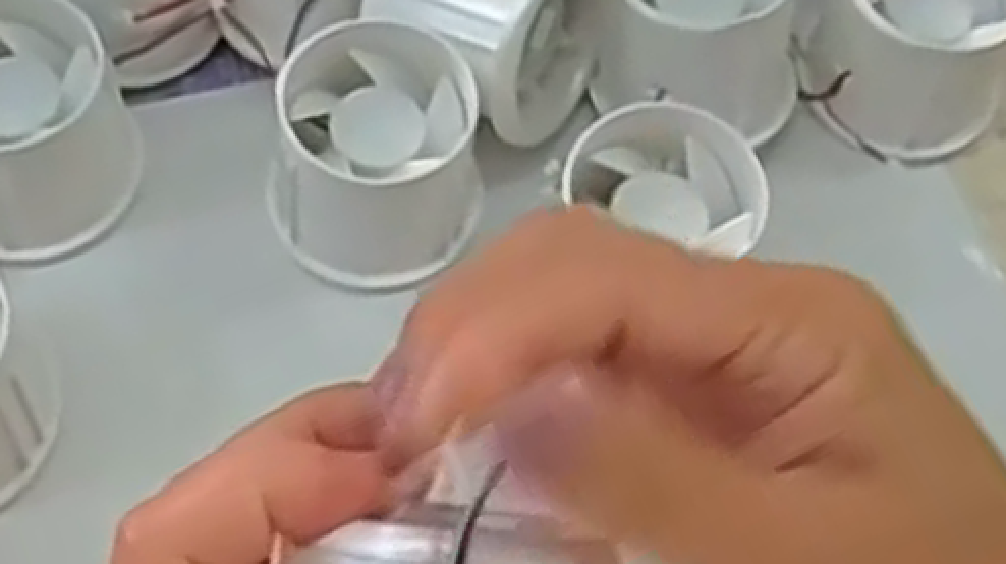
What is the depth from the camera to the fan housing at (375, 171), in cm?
39.3
